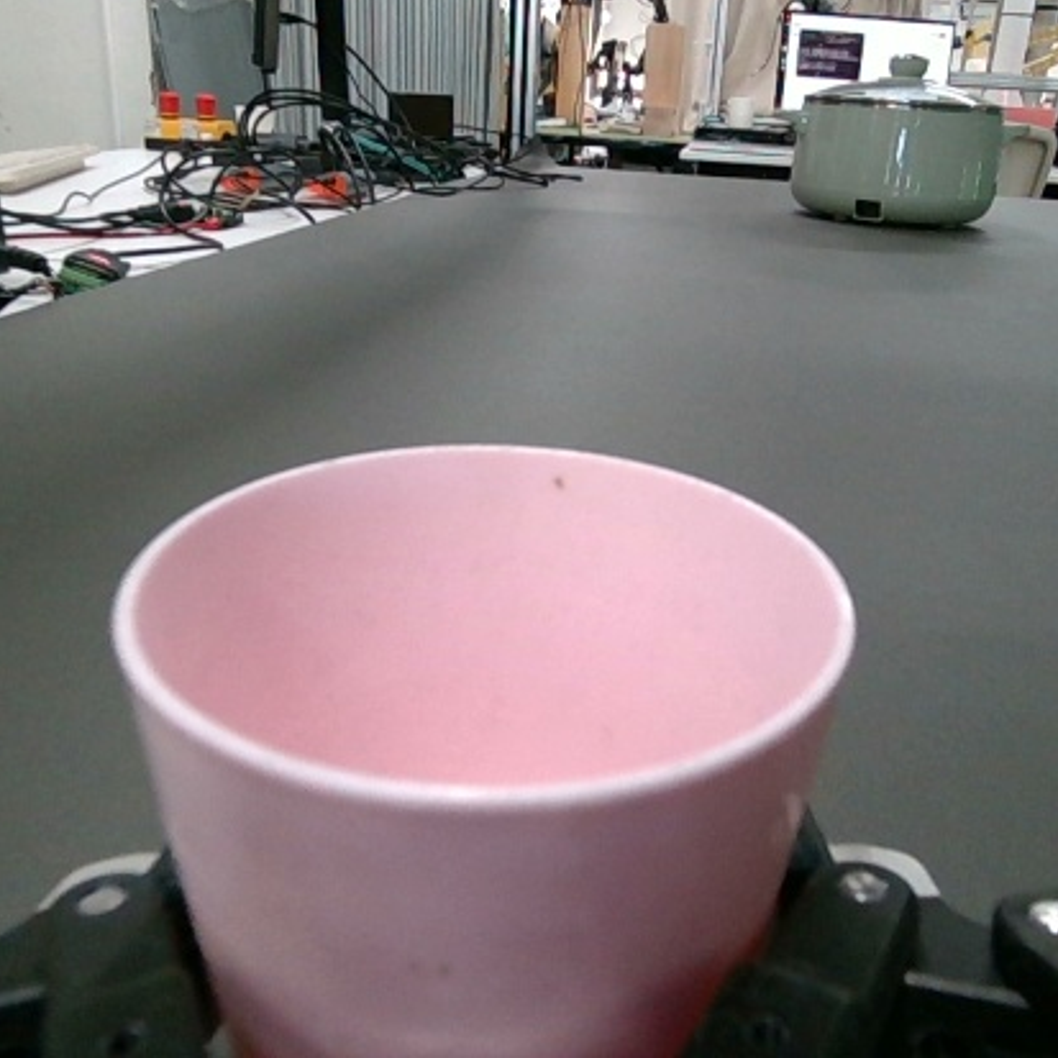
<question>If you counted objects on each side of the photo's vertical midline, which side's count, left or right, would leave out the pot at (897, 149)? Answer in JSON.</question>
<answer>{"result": "left"}</answer>
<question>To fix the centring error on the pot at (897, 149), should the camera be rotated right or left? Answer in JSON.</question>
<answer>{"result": "right"}</answer>
